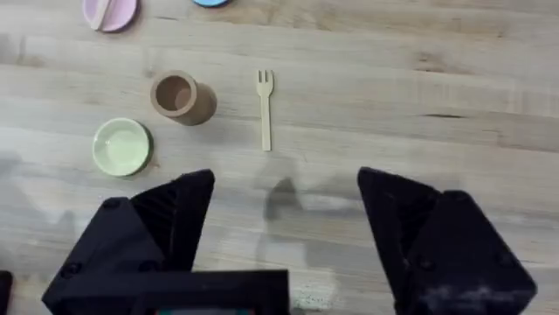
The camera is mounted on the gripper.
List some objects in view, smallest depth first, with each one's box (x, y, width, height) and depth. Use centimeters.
brown wooden cup: [150, 71, 67, 55], 42.6 cm
wooden fork: [256, 70, 18, 81], 43.5 cm
light green bowl: [93, 118, 57, 59], 43.7 cm

